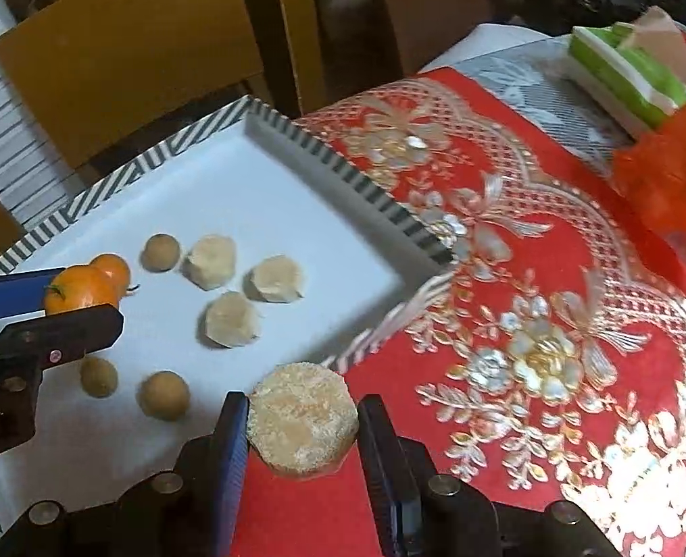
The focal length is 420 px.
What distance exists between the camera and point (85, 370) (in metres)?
0.212

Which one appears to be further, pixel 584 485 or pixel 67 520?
pixel 584 485

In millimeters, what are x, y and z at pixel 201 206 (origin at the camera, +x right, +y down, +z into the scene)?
(-107, -56, 301)

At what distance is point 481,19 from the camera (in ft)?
2.491

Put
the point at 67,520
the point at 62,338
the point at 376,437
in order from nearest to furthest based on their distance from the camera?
the point at 67,520 → the point at 376,437 → the point at 62,338

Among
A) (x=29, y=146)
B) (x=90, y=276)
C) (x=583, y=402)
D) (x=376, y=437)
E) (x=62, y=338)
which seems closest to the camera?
(x=376, y=437)

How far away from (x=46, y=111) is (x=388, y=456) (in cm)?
67.2

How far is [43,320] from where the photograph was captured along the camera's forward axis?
0.393ft

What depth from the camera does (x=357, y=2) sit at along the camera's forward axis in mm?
725

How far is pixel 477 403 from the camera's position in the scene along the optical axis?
8.51 inches

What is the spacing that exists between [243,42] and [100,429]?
62.3 cm

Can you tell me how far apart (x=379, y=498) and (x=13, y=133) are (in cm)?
75.4

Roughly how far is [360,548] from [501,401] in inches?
4.36

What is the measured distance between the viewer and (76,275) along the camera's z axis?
5.87 inches

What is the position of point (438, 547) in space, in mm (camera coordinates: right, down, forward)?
(19, 49, 63)

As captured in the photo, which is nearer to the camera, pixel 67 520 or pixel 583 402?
pixel 67 520

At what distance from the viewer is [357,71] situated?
851 millimetres

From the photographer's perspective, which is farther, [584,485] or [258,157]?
[258,157]

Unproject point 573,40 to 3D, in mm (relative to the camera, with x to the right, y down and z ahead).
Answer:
(263, -265, 354)

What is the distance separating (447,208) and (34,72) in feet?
1.978

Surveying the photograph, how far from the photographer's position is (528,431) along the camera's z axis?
20.5cm

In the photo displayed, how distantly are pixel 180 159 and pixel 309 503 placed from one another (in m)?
0.276

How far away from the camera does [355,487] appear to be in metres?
0.196
